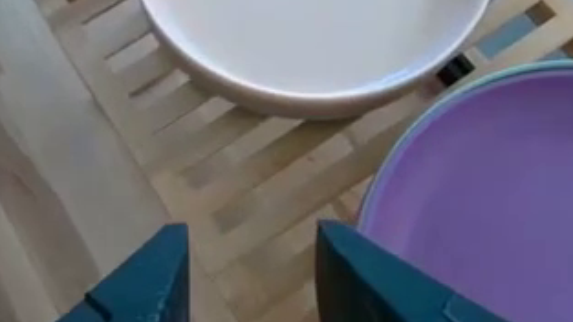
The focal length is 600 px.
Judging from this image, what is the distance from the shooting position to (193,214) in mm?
299

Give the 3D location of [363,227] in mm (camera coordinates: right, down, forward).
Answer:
(31, 27, 253)

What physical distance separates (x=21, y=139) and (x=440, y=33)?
0.348 metres

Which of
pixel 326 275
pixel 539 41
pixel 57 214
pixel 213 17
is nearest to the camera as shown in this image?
pixel 326 275

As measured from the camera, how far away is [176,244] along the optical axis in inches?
3.64

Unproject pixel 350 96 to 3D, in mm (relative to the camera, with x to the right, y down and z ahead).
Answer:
(28, -30, 279)

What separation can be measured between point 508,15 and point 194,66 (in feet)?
0.596

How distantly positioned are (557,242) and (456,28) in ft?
0.353

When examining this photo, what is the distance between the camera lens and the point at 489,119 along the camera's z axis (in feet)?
0.925

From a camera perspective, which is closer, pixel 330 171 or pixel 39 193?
pixel 330 171

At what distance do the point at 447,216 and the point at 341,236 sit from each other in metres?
0.185

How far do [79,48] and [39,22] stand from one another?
8.88 inches

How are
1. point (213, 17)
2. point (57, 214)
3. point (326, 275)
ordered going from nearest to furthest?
point (326, 275), point (213, 17), point (57, 214)

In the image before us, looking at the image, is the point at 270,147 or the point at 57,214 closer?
the point at 270,147

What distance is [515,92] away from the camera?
0.924 ft

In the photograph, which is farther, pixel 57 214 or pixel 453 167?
pixel 57 214

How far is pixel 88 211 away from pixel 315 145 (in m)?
0.235

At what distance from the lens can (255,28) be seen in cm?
30.4

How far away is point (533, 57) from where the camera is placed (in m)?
0.341

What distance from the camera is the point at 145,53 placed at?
329mm

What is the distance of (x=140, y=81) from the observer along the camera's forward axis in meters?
0.318

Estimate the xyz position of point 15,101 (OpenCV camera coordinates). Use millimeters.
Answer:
(-235, -52, 486)

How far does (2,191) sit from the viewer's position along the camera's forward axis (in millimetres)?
461
